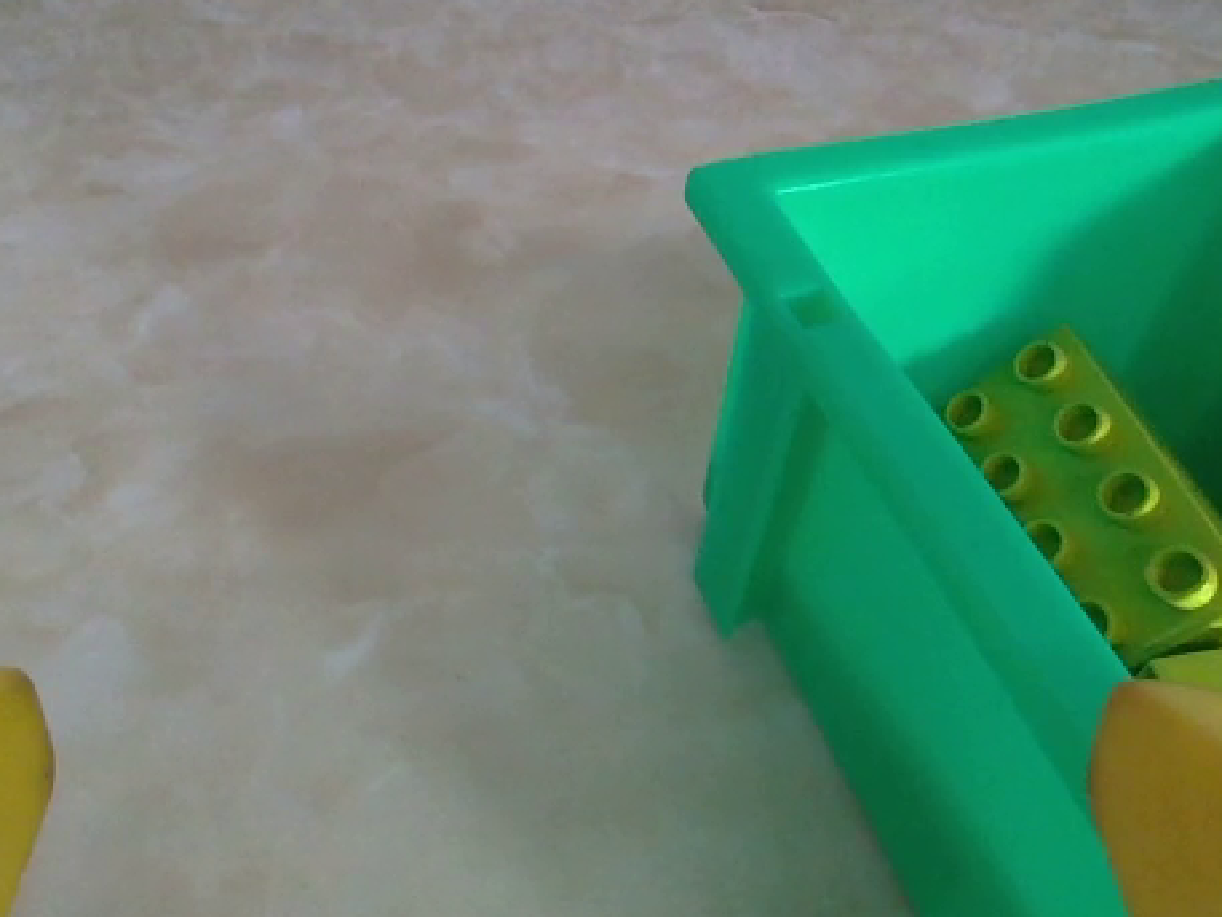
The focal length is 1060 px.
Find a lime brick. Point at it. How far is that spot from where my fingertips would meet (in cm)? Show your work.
Where the fingertips would meet: pixel (568, 732), depth ≈ 9.4 cm
Lime brick: pixel (1161, 578), depth ≈ 15.9 cm
Ahead = object depth − fingertip depth = 15.9 − 9.4 = 6.5 cm
Right of the fingertips ≈ 9.1 cm
Down from the fingertips ≈ 0.1 cm
Total distance = √(ahead² + right² + down²) = √(6.5² + 9.1² + 0.1²) = 11.2 cm
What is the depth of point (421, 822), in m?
0.169
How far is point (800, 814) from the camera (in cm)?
17.1
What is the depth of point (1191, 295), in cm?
19.3
